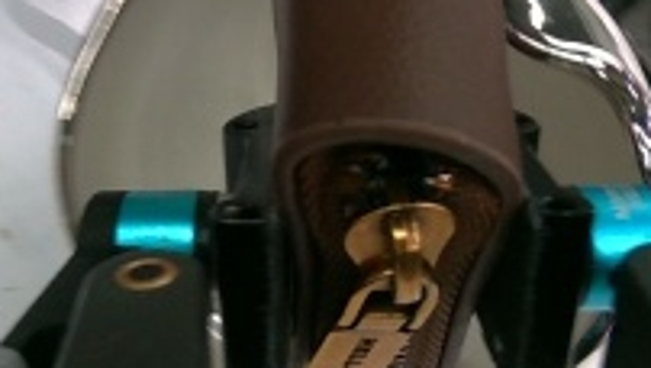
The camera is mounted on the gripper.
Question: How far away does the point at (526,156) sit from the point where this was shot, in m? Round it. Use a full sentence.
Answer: Looking through the camera, the point at (526,156) is about 0.10 meters away.

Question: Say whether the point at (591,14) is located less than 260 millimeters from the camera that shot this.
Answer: yes

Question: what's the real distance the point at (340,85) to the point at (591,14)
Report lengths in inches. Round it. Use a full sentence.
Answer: The direct distance between the point at (340,85) and the point at (591,14) works out to 3 inches.

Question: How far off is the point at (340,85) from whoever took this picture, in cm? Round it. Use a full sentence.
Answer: The distance from the camera to the point at (340,85) is 9 centimeters.

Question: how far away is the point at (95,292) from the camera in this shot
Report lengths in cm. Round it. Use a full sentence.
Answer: In camera coordinates, the point at (95,292) has a depth of 7 centimeters.

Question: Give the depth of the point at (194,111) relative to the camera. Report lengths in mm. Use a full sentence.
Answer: The point at (194,111) sits 182 millimeters from the camera.

